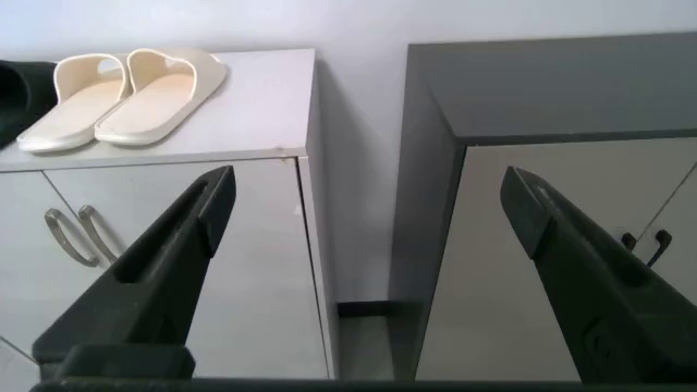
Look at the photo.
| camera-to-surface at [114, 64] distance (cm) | 49.8 |
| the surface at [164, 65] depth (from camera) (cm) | 48.9 |
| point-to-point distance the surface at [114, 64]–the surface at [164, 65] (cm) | 7.7 |
